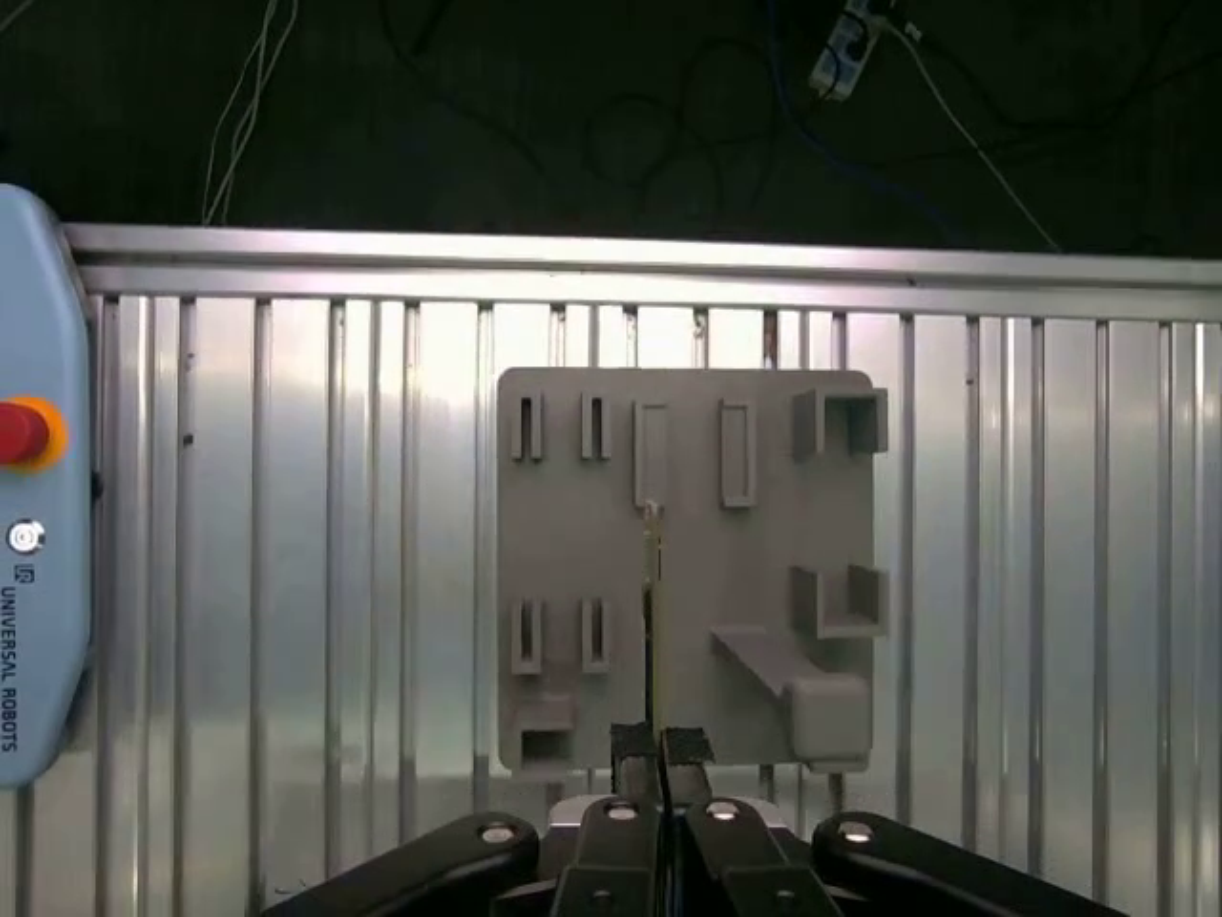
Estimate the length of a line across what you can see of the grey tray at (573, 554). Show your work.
Physical size ≈ 20.3 cm
Edge pixels: (495, 583), (886, 588)
Apparent size = √((886 − 495)² + (588 − 583)²) = 391 px
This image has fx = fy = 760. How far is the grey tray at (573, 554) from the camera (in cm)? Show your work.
Depth = focal length × physical size ÷ apparent size = 760 × 20.3 ÷ 391 = 39.5 cm
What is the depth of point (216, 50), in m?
1.224
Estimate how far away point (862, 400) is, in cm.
39.1
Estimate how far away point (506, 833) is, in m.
0.107
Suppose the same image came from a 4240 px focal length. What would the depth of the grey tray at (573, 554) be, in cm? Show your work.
Depth = focal length × physical size ÷ apparent size = 4240 × 20.3 ÷ 391 = 220.1 cm
